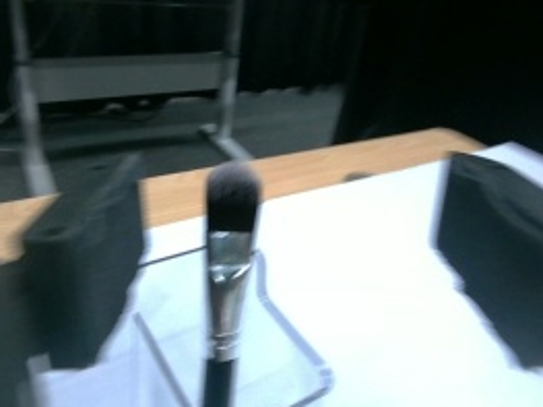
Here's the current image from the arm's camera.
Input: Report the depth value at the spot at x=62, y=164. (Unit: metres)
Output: 1.656
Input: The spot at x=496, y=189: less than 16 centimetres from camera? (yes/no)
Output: yes
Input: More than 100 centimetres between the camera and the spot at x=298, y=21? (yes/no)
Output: yes
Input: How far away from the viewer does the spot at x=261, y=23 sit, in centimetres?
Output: 229.9
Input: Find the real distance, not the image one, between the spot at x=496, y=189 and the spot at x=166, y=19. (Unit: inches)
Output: 75.5
